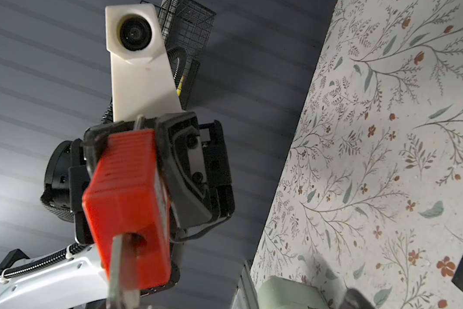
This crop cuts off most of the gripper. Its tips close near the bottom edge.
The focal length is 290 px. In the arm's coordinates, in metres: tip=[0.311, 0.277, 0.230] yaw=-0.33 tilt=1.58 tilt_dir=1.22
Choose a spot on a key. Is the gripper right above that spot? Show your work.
Key: at (117, 268)
Where the gripper would land: (234, 305)
Offset right in the image ~ 0.005 m (as if seen from straight overhead; perspective puts the point's pixel left of the landing spot)
Offset up in the image ~ -0.003 m
Image right, in the arm's axes = (cos(yaw), sin(yaw)) = (cos(-0.33), sin(-0.33)) = (0.946, -0.324)
Image up, in the arm's axes = (-sin(yaw), cos(yaw)) = (0.324, 0.946)
Move = offset right * image right + offset up * image up = 0.005 * (0.946, -0.324) + (-0.003) * (0.324, 0.946) = (0.004, -0.004) m
Target = tip + move = (0.311, 0.277) + (0.004, -0.004) = (0.315, 0.273) m
Length of the move = sqrt(0.004**2 + (-0.004)**2) = 0.006 m
Lined up (within 0.02 m)? 0.006 < 0.02, so yes
